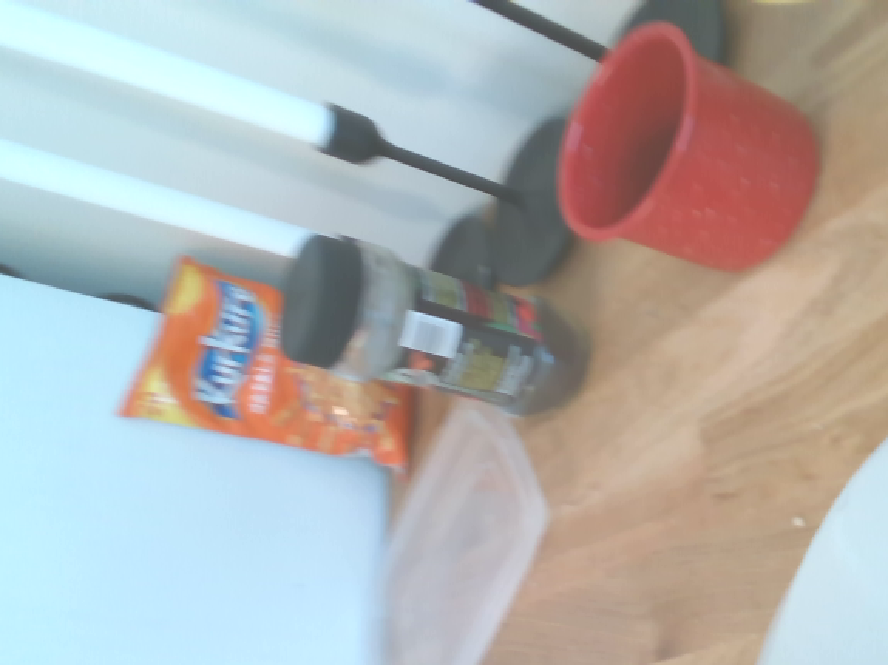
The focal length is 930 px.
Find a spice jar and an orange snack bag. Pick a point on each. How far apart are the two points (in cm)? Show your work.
Spice jar: pixel (425, 327), depth ~ 46.0 cm
Orange snack bag: pixel (254, 386), depth ~ 67.6 cm
Difference across the image ~ 14.4 cm
Depth difference = 67.6 - 46.0 = 21.6 cm
Straight-line distance = sqrt(difference across the image**2 + depth difference**2) = sqrt(14.4**2 + 21.6**2) = 26.0 cm
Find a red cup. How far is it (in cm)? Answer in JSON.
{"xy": [695, 147], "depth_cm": 35.5}
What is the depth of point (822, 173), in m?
0.393
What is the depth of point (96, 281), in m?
0.754
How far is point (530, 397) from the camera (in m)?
0.506
